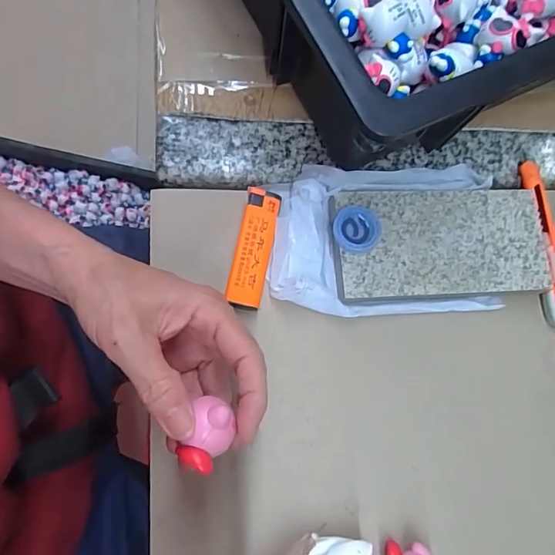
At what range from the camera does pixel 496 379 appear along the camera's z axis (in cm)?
32.0

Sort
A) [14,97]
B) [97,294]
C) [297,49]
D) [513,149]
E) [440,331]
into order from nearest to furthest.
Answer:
1. [97,294]
2. [297,49]
3. [440,331]
4. [513,149]
5. [14,97]

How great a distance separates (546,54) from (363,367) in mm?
211

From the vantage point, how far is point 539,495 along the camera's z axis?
0.303 meters

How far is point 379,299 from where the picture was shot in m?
0.303

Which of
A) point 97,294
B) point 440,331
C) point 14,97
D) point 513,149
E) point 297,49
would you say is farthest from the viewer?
point 14,97

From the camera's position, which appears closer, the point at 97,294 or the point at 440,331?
the point at 97,294

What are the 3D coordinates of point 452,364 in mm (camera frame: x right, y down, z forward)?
(120, 60, 318)

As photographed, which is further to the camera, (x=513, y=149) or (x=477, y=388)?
(x=513, y=149)

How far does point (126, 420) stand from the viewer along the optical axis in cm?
51.8

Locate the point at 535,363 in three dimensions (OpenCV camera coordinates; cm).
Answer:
(18.1, 6.0, 32.6)

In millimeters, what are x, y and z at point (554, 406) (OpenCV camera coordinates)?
(191, 89, 320)

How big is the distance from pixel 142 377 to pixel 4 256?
12.2 cm

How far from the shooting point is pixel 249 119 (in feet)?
1.087

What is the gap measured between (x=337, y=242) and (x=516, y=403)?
16.5cm

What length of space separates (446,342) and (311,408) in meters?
0.106

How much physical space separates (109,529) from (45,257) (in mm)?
315

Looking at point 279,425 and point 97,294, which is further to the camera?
point 279,425

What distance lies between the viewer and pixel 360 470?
0.292 meters

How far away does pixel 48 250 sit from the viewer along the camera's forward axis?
25.5 cm

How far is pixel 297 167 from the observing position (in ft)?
1.081

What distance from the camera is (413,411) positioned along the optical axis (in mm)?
308

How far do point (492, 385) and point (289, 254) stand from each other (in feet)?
0.545
